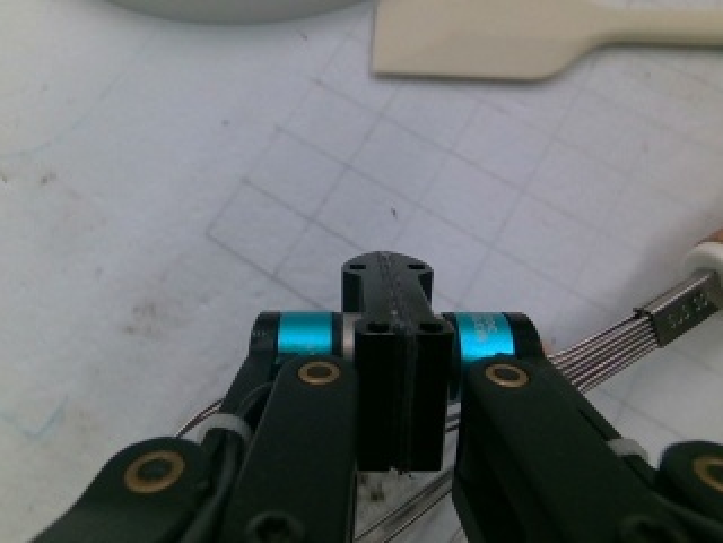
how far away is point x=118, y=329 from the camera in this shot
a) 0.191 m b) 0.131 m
b

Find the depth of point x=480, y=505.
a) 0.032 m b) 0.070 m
b

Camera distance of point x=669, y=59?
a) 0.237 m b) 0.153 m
b

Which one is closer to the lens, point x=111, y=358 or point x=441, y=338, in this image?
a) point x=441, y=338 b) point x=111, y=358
a

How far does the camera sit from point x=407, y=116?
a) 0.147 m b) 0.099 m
a

